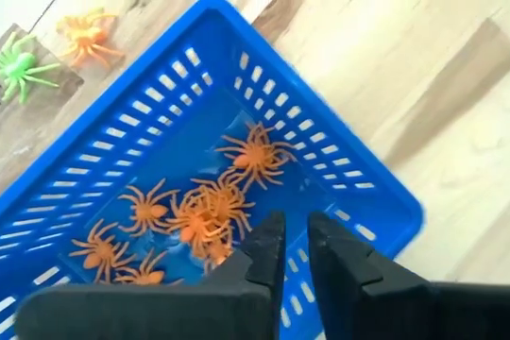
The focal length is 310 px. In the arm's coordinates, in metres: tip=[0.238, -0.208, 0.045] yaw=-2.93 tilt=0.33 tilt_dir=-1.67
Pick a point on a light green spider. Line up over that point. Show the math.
Light green spider: at (14, 60)
Going straight down, the gripper lands at: (280, 205)
Error right in the image ~ -0.133 m
Error up in the image ~ 0.073 m
Image right, in the arm's axes = (cos(yaw), sin(yaw)) = (cos(-2.93), sin(-2.93)) = (-0.978, -0.210)
Image up, in the arm's axes = (-sin(yaw), cos(yaw)) = (0.210, -0.978)
Move = error right * image right + error up * image up = -0.133 * (-0.978, -0.210) + 0.073 * (0.210, -0.978) = (0.145, -0.043) m
New position = tip + move = (0.238, -0.208) + (0.145, -0.043) = (0.383, -0.251) m
Length of the move = sqrt(0.145**2 + (-0.043)**2) = 0.151 m
Already lined up (within 0.02 m)? 0.151 >= 0.02, so no
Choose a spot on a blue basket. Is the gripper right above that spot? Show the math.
Blue basket: at (209, 80)
Going straight down, the gripper lands at: (280, 205)
Error right in the image ~ -0.035 m
Error up in the image ~ 0.062 m
Image right, in the arm's axes = (cos(yaw), sin(yaw)) = (cos(-2.93), sin(-2.93)) = (-0.978, -0.210)
Image up, in the arm's axes = (-sin(yaw), cos(yaw)) = (0.210, -0.978)
Move = error right * image right + error up * image up = -0.035 * (-0.978, -0.210) + 0.062 * (0.210, -0.978) = (0.047, -0.053) m
New position = tip + move = (0.238, -0.208) + (0.047, -0.053) = (0.285, -0.261) m
Length of the move = sqrt(0.047**2 + (-0.053)**2) = 0.071 m
Lined up (within 0.02 m)? 0.071 >= 0.02, so no
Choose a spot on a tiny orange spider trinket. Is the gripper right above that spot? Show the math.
Tiny orange spider trinket: at (87, 36)
Going straight down, the gripper lands at: (280, 205)
Error right in the image ~ -0.097 m
Error up in the image ~ 0.086 m
Image right, in the arm's axes = (cos(yaw), sin(yaw)) = (cos(-2.93), sin(-2.93)) = (-0.978, -0.210)
Image up, in the arm's axes = (-sin(yaw), cos(yaw)) = (0.210, -0.978)
Move = error right * image right + error up * image up = -0.097 * (-0.978, -0.210) + 0.086 * (0.210, -0.978) = (0.113, -0.064) m
New position = tip + move = (0.238, -0.208) + (0.113, -0.064) = (0.351, -0.272) m
Length of the move = sqrt(0.113**2 + (-0.064)**2) = 0.130 m
Lined up (within 0.02 m)? 0.130 >= 0.02, so no
